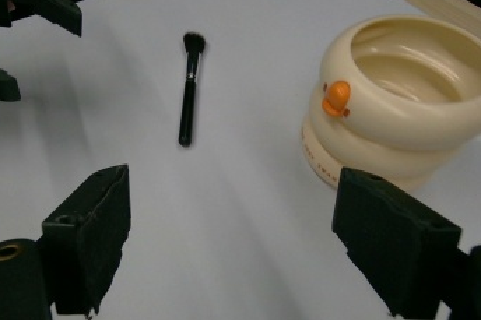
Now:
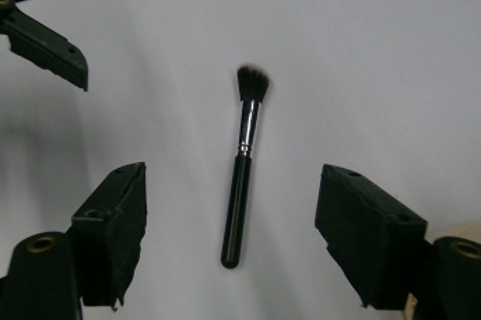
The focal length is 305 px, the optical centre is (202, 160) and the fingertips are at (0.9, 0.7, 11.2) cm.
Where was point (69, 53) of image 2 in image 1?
[70, 6]
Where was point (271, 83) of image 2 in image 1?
[207, 43]
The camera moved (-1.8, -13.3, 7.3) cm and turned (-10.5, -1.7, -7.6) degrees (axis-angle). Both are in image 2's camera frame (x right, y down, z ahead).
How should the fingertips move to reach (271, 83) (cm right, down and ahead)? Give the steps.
In image 1: (207, 43)
Lens distortion: small
With the camera's turn undone = (207, 43) rotated by (10.5, 1.7, 7.6) degrees = (238, -24)
Shift in y = -24 − 83 = -107 px
Pixels from centre = -24 − 160 = -184 px
Depth = (focal length × move down − pixels from centre × move ahead) / shift = (305 × (-13.3) − (-184) × 7.3) / (-107) = (-4056.5 − (-1343.2)) / (-107) = -2713.3 / (-107) = 25.4 cm
Right of the camera = (x − centre x) × depth / focal length = (271 − 202) × 25.4 / 305 = 5.7 cm
Down from the camera = (y − centre y) × depth / focal length = (83 − 160) × 25.4 / 305 = -6.4 cm
From the fingertips = (right, down, depth) − fingertips = (5.7, -6.4, 25.4) − (0.9, 0.7, 11.2) = (4.8, -7.1, 14.2) cm
Between the fingers? no
